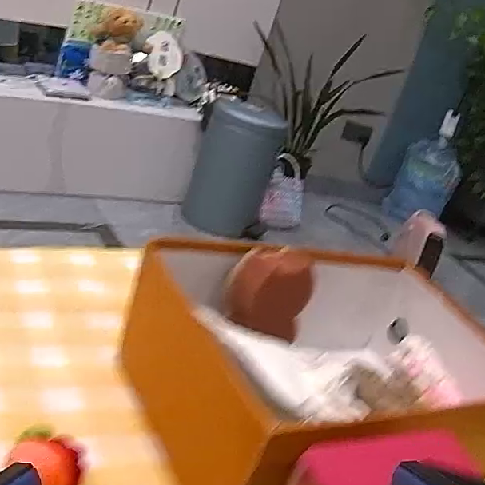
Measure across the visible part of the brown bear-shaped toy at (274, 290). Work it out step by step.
Physical span: about 7.2 cm
Edge pixels: (228, 275), (308, 301)
Span in pixels = sqrt((308 - 228)^2 + (301 - 275)^2) = 84 px
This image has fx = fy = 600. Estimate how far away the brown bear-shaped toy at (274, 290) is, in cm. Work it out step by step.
Depth = focal length * physical span / span in pixels = 600 * 7.2 / 84 = 51.4 cm
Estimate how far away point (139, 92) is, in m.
1.77
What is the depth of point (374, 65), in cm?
223.7
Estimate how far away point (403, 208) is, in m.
2.53
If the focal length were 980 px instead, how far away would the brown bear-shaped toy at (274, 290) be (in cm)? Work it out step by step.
Depth = focal length * physical span / span in pixels = 980 * 7.2 / 84 = 84.0 cm
